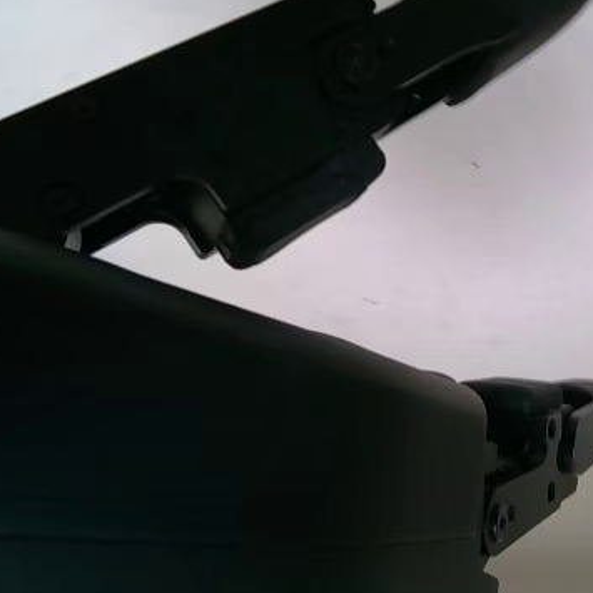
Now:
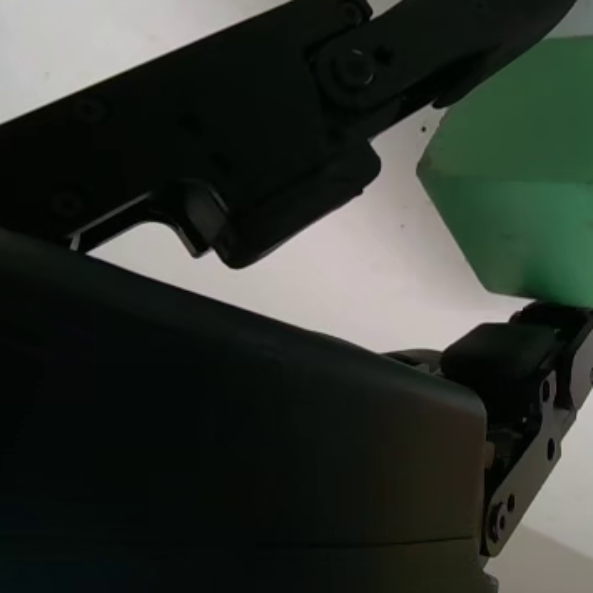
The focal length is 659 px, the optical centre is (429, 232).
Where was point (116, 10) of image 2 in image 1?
out of view
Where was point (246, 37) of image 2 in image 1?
on the gripper
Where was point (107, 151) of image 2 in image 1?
on the gripper
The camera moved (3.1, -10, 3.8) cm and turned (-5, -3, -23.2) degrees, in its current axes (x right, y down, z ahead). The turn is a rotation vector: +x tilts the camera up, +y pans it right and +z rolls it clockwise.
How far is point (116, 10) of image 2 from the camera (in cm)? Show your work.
In image 1: out of view, so can't triangulate
Depth by eye ~ 23.5 cm
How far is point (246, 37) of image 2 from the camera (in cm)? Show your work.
In image 1: it moves with the camera, so can't triangulate
Depth by eye ~ 8.6 cm
